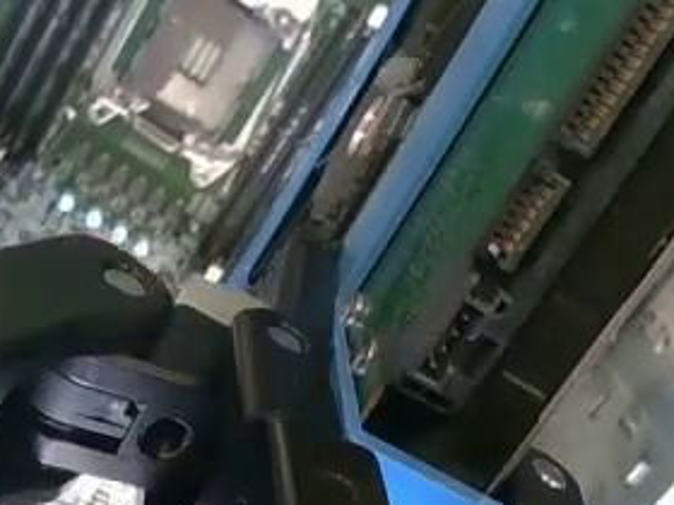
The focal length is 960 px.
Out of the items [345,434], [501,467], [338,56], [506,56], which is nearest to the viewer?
[345,434]

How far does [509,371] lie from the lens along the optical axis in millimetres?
126

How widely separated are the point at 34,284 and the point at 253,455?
3.0 cm

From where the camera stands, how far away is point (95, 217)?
48.0 centimetres

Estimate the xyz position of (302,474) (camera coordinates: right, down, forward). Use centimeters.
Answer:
(-0.3, 2.1, 8.9)

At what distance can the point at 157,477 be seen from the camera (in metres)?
0.108

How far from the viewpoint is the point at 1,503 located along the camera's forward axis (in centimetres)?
10.1

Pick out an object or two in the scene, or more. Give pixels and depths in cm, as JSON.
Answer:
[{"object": "disk", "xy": [542, 152], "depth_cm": 12.6}]

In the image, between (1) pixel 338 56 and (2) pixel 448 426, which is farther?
(1) pixel 338 56

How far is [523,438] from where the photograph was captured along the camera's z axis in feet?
0.403

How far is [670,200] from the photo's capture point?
120mm

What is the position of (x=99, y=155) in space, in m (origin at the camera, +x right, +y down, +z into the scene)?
(-0.116, -0.046, 0.474)

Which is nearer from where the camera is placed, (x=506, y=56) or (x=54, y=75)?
(x=506, y=56)

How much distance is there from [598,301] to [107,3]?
0.378 m

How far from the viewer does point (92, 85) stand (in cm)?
46.5

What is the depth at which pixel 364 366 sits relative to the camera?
0.135m

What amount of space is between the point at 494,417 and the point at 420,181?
0.043 meters

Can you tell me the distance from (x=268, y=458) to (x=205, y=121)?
0.391 metres
